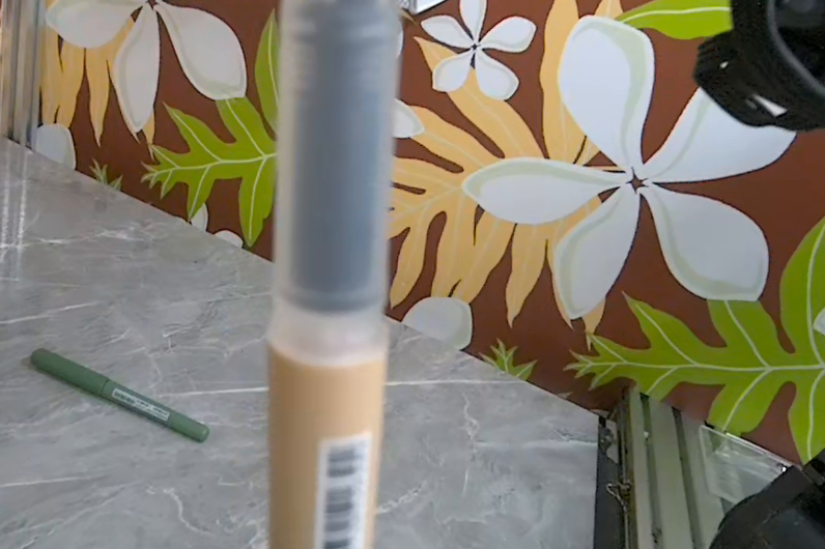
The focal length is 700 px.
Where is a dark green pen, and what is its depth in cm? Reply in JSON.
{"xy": [119, 398], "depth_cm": 49.2}
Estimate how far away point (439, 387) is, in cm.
60.4
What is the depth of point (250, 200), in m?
0.770
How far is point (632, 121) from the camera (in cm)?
59.2
